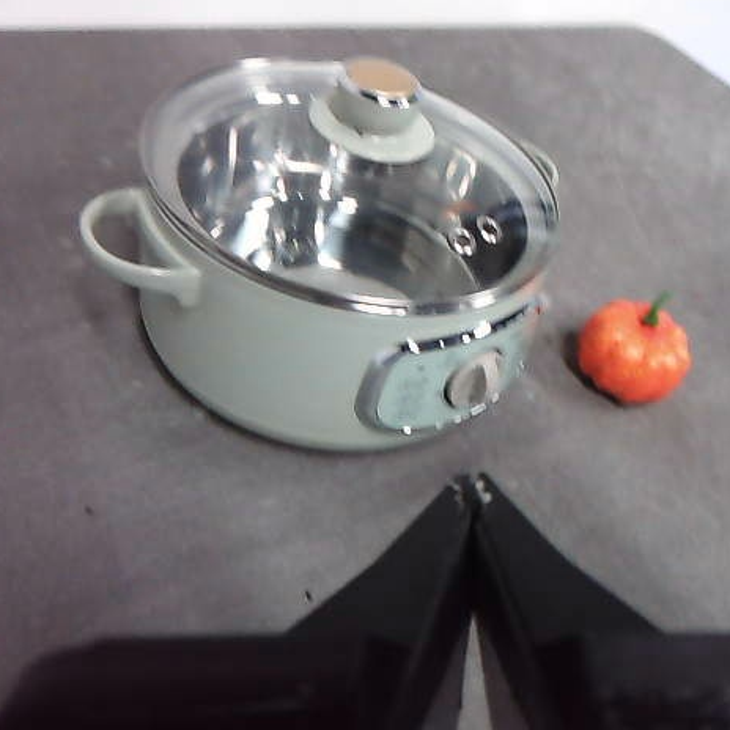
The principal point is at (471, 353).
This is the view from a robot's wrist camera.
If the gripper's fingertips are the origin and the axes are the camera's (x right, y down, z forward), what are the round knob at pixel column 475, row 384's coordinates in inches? 0.1, -0.4, 10.1
